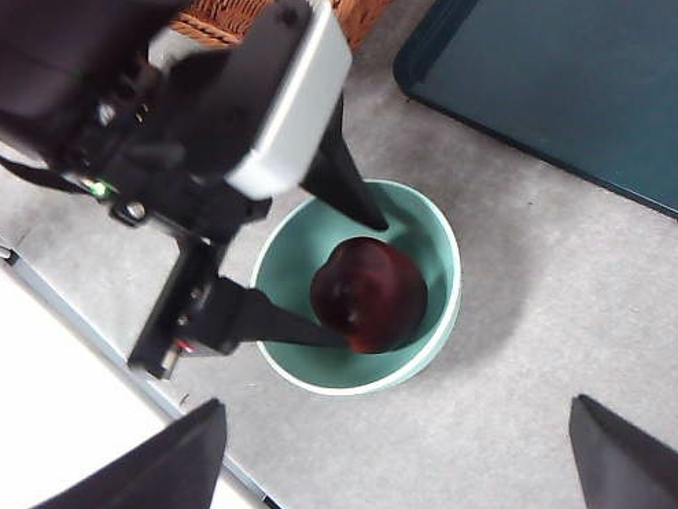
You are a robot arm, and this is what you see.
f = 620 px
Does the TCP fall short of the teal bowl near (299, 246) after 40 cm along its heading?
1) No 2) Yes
1
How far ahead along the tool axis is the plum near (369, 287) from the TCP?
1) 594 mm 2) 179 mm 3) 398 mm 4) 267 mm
2
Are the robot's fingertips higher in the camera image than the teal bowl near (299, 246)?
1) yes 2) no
2
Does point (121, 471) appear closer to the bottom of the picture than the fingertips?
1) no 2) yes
2
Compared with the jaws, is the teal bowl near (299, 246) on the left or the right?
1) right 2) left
2
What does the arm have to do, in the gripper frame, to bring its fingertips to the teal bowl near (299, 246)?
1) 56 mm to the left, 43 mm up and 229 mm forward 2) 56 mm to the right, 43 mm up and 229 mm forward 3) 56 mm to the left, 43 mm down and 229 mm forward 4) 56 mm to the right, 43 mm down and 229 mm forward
3
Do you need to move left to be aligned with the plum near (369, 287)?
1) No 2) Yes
2
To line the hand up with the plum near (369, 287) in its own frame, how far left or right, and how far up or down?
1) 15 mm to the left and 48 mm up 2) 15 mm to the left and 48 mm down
2
